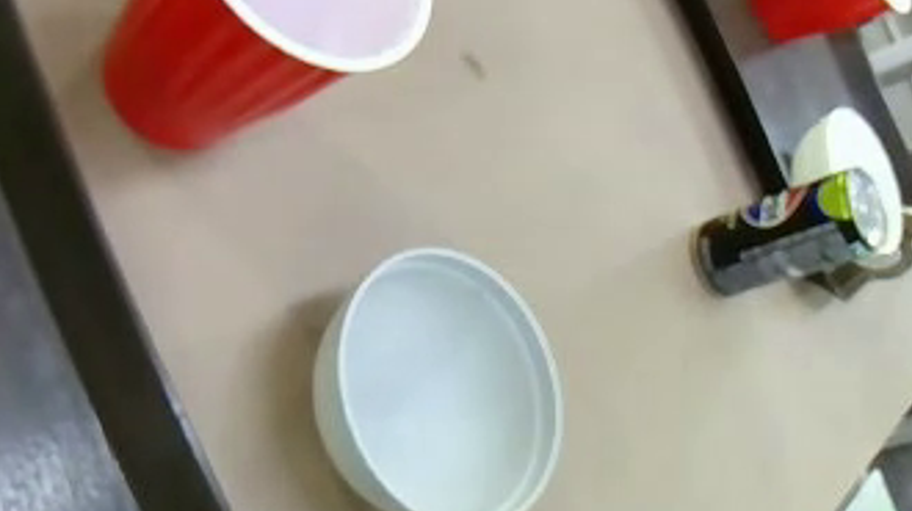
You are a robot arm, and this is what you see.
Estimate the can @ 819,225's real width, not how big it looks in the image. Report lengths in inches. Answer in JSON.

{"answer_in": 2.1}

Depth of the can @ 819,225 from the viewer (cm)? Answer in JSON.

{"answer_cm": 54.4}

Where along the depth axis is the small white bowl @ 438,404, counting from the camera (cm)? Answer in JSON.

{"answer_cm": 42.7}

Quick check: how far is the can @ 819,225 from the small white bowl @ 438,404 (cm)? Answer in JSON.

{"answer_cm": 26.1}

